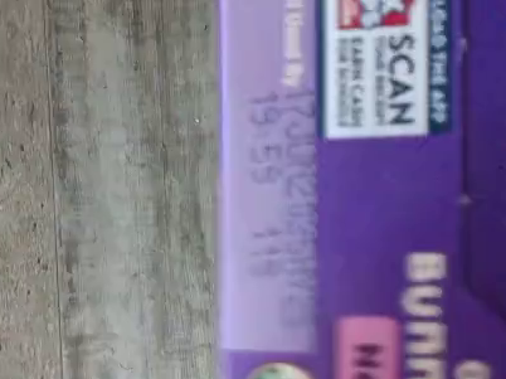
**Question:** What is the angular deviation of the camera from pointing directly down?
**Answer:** Around 5 degrees

